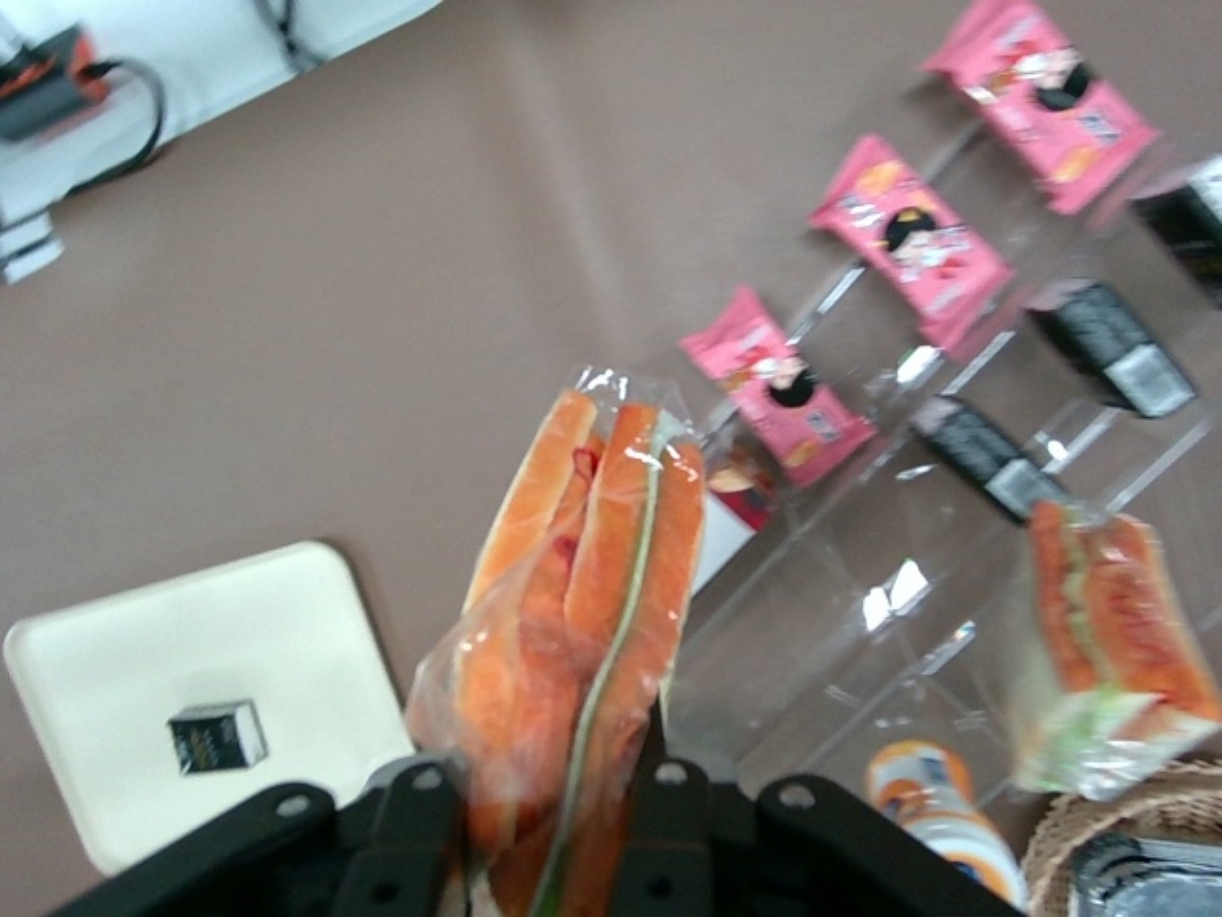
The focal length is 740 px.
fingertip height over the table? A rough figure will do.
The drop is 389 millimeters.
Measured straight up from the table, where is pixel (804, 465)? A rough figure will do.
It's 63 millimeters up.
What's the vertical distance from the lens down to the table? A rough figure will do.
The camera is at 528 millimeters.
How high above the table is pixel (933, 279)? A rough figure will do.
It's 68 millimeters up.
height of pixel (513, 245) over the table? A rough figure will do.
It's 0 millimeters up.
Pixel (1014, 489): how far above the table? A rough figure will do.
Its height is 144 millimeters.
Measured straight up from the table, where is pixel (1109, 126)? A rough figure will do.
Its height is 66 millimeters.
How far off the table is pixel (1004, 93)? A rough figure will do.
It's 68 millimeters up.
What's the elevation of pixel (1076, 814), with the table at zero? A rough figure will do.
Its height is 37 millimeters.
